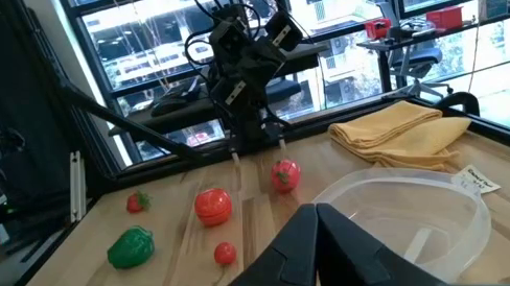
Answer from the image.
How far ahead along the tool axis is the green pepper at pixel (132, 248) from the TCP?
[A] 75 mm
[B] 39 mm
[C] 144 mm
[D] 276 mm
[D]
The green pepper at pixel (132, 248) — how much sideways and how much up or down to line up?
[A] 213 mm to the left, then 207 mm up
[B] 213 mm to the right, then 207 mm down
[C] 213 mm to the right, then 207 mm up
[D] 213 mm to the left, then 207 mm down
[D]
How far is the tomato at pixel (285, 170) from the end effector fingertips?
[A] 418 mm
[B] 220 mm
[A]
